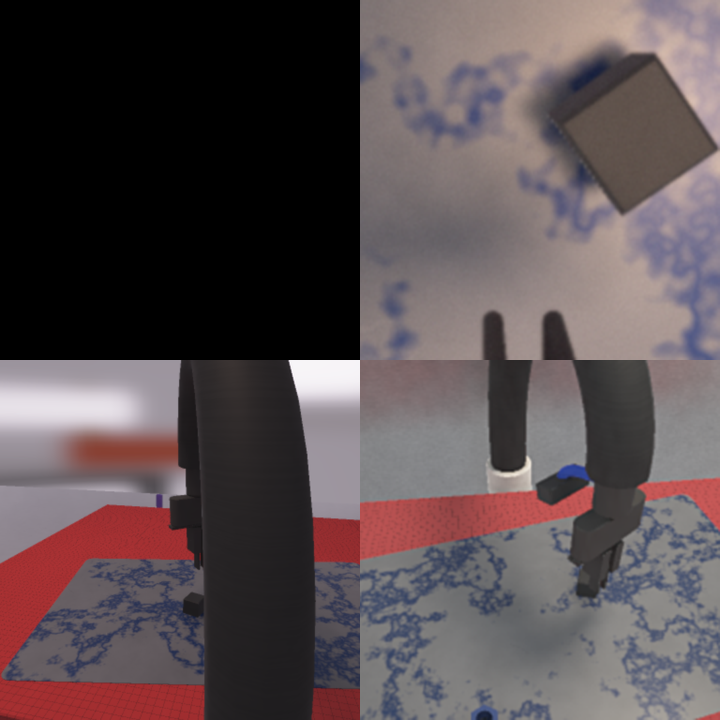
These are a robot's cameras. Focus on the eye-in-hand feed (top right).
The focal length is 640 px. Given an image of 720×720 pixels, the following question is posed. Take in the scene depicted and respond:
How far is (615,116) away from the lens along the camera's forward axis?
166 millimetres

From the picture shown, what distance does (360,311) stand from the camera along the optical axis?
20.4 cm

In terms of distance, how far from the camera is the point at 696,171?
0.665 ft

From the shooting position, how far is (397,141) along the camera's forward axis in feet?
0.636
